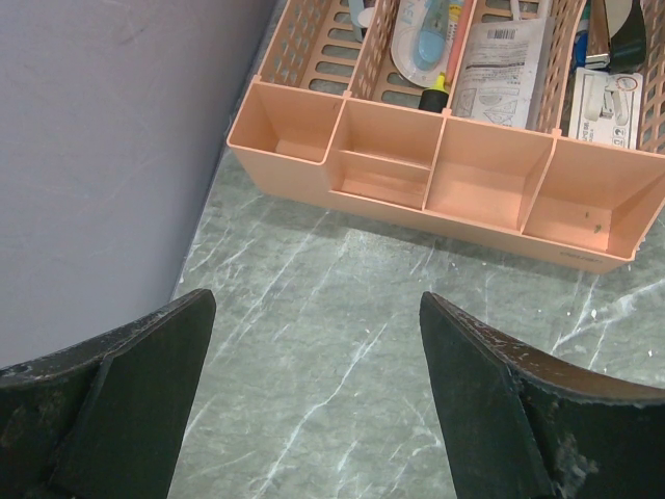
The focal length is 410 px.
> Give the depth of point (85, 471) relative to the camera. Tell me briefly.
Maybe 0.08 metres.
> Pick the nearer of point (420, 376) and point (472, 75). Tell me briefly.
Point (420, 376) is closer to the camera.
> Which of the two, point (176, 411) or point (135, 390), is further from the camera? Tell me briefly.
Point (176, 411) is further away.
